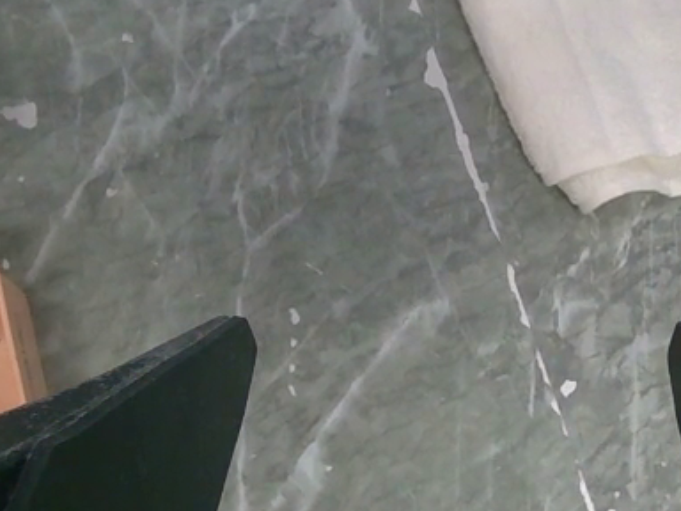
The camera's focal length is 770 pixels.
Question: Is point (x=233, y=424) or point (x=577, y=504) the nearer one?
Answer: point (x=233, y=424)

Question: What's the camera's distance to point (x=481, y=38) (m)? Roughly is fine.
Answer: approx. 0.37m

Question: What distance is point (x=454, y=219) from the camera at (m)? Roughly is fine.
Answer: approx. 0.35m

Question: How far away does point (x=110, y=117) sit from the point where this was shot (m)? Roughly is fine.
Answer: approx. 0.34m

Question: i need the depth for point (x=515, y=34)
Answer in m. Roughly is fine.
Answer: approx. 0.36m

Question: What's the z-distance of point (x=454, y=417) from the camera (m)? Roughly is fine.
Answer: approx. 0.33m

